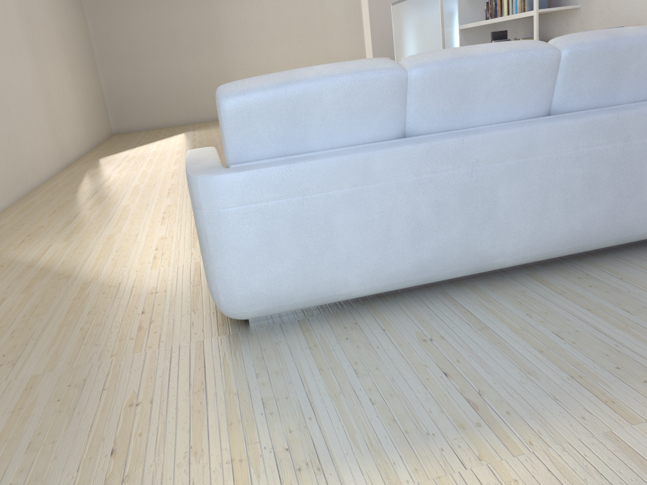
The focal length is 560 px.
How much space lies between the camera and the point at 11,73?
18.5 feet

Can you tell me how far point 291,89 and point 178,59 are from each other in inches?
408

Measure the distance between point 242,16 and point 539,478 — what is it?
37.8ft

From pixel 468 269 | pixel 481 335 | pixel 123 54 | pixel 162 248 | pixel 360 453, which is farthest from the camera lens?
pixel 123 54

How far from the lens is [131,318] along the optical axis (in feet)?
7.24

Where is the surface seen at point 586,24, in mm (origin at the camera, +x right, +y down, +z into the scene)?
(2421, -2008, 5155)

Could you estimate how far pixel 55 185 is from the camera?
19.0ft

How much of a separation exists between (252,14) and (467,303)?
35.1 feet

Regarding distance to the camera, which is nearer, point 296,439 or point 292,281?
point 296,439

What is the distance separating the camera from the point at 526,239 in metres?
2.06

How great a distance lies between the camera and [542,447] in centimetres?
124

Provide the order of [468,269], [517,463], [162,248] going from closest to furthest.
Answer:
[517,463] → [468,269] → [162,248]

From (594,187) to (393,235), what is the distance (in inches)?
30.9

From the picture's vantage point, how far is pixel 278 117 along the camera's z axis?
6.01 feet

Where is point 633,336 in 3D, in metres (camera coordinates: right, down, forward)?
(0.90, 0.28, 1.63)

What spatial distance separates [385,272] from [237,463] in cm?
89

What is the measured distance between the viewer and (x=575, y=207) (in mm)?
2067

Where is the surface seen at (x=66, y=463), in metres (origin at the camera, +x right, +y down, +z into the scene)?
(-0.63, 0.55, 1.38)

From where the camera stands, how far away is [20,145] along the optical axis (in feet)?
18.1

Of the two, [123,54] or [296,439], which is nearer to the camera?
[296,439]

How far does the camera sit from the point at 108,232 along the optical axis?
3599 millimetres

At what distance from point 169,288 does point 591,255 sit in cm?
178

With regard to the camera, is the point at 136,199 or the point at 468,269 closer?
the point at 468,269
